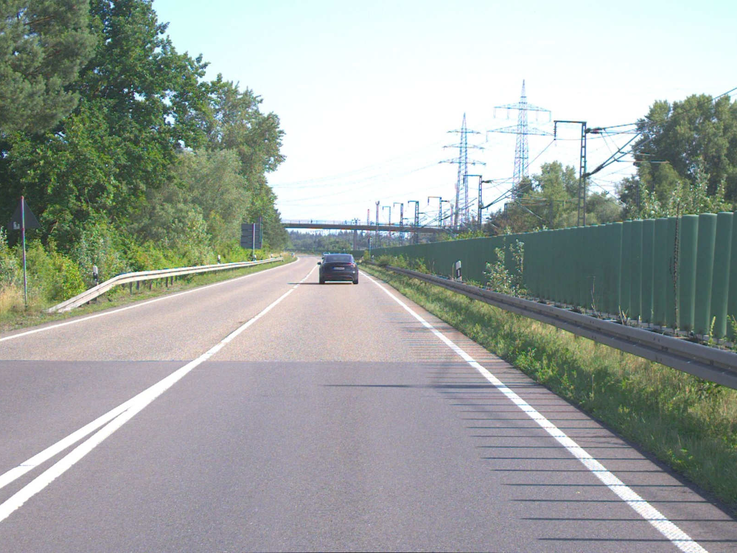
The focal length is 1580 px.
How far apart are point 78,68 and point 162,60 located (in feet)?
74.4

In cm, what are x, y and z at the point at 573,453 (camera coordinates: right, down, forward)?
(156, 134, 1199)

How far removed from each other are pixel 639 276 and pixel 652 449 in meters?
7.49

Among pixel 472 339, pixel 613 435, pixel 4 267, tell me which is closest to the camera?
pixel 613 435

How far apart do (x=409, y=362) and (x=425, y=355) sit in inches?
61.5

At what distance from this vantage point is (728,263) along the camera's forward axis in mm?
15114

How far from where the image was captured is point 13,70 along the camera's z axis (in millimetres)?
34003

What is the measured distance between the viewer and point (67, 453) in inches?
463

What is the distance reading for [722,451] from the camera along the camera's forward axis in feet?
37.2

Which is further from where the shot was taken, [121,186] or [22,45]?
[121,186]

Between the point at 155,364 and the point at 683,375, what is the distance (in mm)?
7161

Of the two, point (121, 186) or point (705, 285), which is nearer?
point (705, 285)

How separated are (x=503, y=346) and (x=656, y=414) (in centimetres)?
1074

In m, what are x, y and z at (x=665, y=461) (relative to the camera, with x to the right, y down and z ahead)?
(2.17, 1.35, 11.54)

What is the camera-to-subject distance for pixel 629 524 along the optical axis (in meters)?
9.00

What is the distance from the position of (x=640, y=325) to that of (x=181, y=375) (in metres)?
5.72

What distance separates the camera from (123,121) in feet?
192

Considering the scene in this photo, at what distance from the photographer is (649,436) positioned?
12.7m

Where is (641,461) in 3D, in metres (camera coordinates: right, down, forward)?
(2.01, 1.35, 11.60)

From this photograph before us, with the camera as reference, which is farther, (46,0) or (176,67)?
(176,67)

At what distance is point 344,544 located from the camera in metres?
8.23

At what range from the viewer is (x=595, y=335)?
2085 centimetres

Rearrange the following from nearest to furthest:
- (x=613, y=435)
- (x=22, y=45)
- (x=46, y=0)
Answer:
(x=613, y=435), (x=22, y=45), (x=46, y=0)
